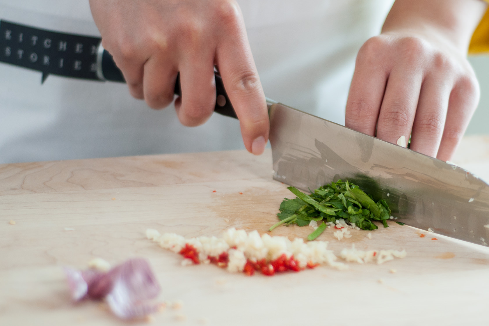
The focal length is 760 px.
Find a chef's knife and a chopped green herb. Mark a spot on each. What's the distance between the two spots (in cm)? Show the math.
Chef's knife: pixel (378, 172), depth ≈ 46.1 cm
Chopped green herb: pixel (333, 208), depth ≈ 46.0 cm
Gap in the image plane ≈ 3.5 cm
Depth gap = 46.1 - 46.0 = 0.1 cm
Straight-line distance = sqrt(gap in the image plane^2 + depth gap^2) = sqrt(3.5^2 + 0.1^2) = 3.5 cm
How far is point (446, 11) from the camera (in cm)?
53.2
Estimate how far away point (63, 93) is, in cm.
55.7
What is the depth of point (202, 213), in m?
0.46
